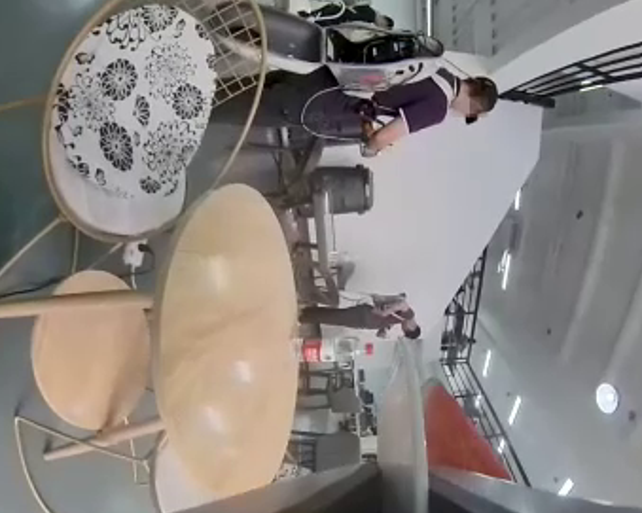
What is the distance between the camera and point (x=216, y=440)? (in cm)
around 34.2 centimetres
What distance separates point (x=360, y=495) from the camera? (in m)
around 0.077 metres
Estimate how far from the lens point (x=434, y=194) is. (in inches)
around 142.1 inches
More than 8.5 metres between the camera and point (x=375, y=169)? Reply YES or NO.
NO
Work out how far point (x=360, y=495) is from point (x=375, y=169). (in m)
around 3.721 metres
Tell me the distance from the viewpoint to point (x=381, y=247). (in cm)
around 384.0 centimetres
